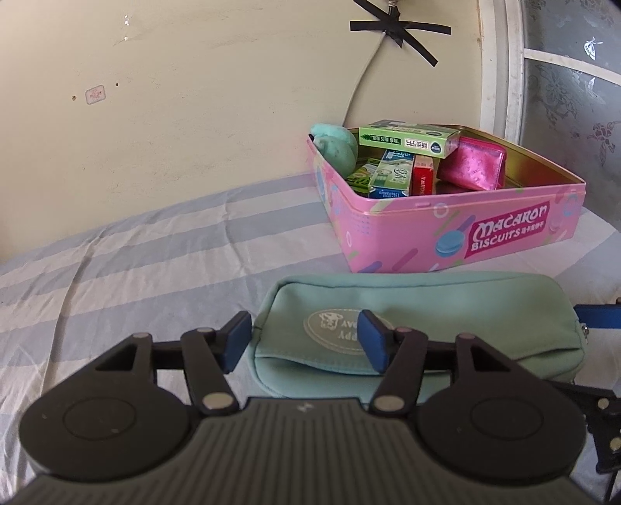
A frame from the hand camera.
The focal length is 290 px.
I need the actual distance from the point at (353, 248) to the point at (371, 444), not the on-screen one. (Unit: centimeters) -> 19.2 cm
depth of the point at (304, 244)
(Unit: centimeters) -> 29.3 cm
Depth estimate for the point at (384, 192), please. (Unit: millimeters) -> 262 mm
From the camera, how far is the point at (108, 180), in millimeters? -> 385 mm
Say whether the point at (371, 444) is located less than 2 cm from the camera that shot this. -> no
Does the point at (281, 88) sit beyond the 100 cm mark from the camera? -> no
